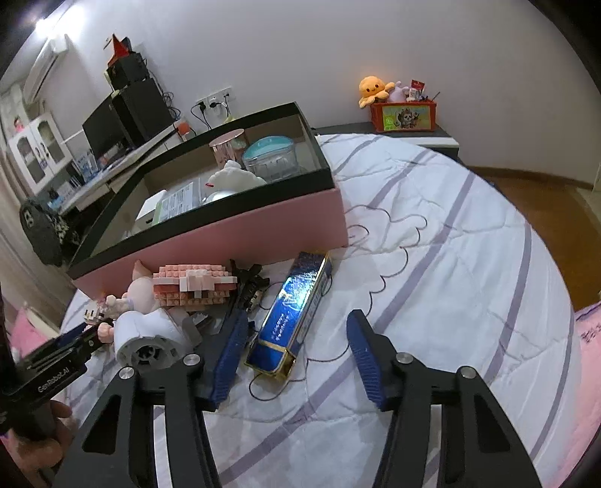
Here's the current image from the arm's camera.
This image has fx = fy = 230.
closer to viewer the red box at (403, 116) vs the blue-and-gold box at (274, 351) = the blue-and-gold box
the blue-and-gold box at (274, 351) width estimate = 2.2 cm
